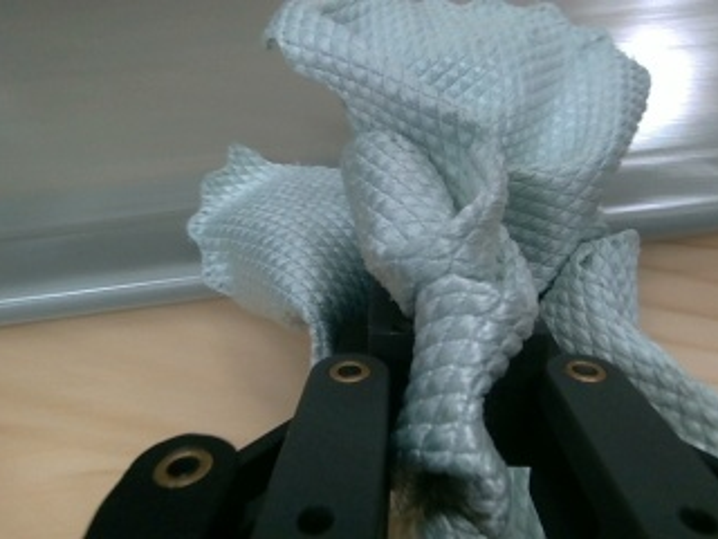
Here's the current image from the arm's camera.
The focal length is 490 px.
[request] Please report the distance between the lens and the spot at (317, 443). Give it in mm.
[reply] Looks like 58 mm.
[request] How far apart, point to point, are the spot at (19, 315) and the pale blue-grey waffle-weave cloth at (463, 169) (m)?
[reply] ~0.119 m
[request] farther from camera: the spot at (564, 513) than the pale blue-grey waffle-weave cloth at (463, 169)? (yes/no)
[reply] No
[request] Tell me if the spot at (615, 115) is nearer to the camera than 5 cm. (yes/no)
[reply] No
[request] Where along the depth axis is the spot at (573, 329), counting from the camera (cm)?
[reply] Estimated at 8.9 cm.
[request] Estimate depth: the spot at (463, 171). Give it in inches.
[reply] Around 3.3 in.
